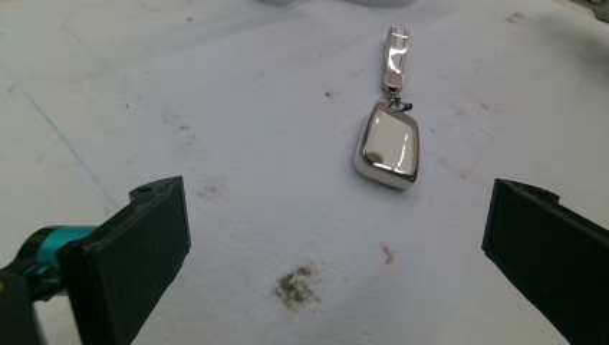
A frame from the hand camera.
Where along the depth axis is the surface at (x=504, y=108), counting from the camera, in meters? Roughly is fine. 0.28 m
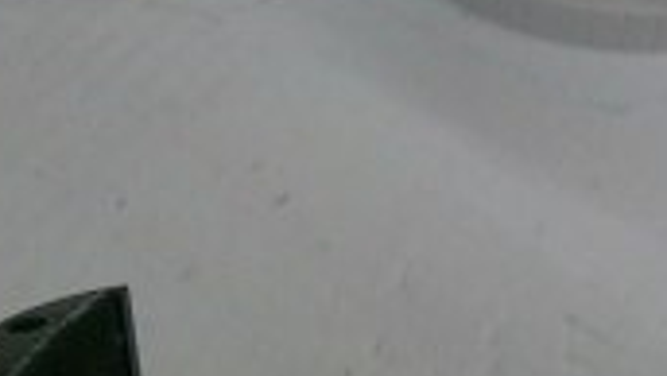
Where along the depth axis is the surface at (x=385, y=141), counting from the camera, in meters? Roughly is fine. 0.24 m
